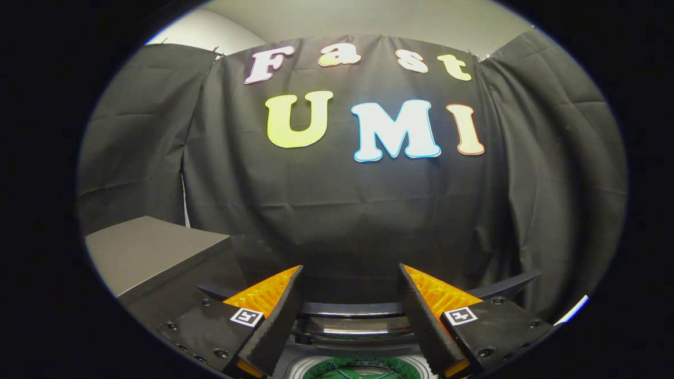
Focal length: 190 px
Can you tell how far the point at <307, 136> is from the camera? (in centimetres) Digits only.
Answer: 78.4
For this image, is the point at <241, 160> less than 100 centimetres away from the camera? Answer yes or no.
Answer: yes
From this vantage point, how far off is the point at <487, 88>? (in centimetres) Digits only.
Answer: 66.4
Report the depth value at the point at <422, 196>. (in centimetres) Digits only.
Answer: 71.0
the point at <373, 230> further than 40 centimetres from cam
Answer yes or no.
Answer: yes
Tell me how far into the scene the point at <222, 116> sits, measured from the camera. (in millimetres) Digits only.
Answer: 786
